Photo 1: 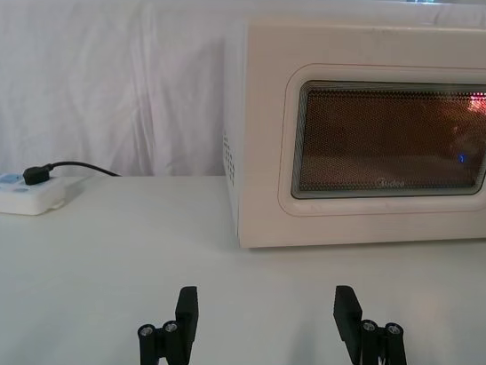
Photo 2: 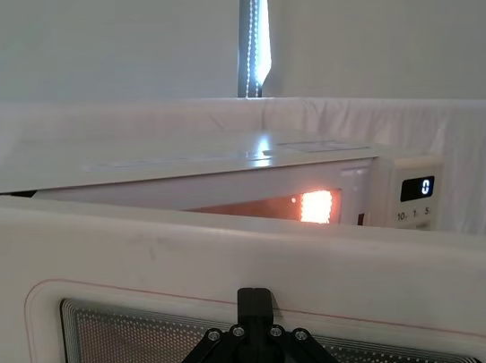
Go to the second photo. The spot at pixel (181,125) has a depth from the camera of fifty-eight centimetres.
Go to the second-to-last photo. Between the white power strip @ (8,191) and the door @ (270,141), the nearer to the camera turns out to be the door.
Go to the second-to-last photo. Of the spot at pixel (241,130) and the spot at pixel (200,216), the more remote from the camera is the spot at pixel (200,216).
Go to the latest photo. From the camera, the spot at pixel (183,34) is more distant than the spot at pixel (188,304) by fifty-nine centimetres.
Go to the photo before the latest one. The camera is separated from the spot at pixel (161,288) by thirty-five centimetres.
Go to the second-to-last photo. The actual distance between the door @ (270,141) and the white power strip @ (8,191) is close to thirty-nine centimetres.
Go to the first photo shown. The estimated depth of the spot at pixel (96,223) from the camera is forty-seven centimetres.
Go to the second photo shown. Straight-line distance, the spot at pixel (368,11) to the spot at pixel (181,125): sixty-six centimetres.
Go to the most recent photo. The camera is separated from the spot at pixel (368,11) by ninety-three centimetres.
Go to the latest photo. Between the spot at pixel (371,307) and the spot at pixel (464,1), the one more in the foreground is the spot at pixel (371,307).
